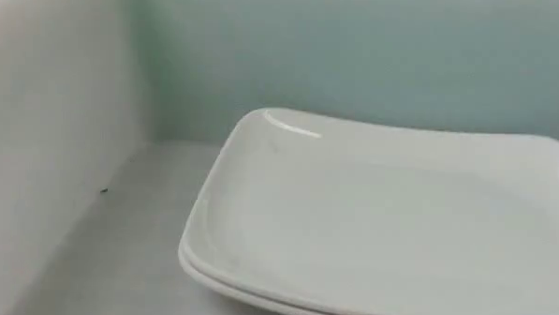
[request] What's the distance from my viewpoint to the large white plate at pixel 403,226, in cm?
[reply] Estimated at 50 centimetres.
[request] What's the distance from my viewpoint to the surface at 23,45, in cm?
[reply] Estimated at 44 centimetres.
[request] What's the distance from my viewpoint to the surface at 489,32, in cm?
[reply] Estimated at 58 centimetres.
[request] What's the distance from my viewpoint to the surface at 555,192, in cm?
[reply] Estimated at 53 centimetres.
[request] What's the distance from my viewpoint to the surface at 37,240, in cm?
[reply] Estimated at 46 centimetres.
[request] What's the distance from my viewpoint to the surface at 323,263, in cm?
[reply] Estimated at 46 centimetres.
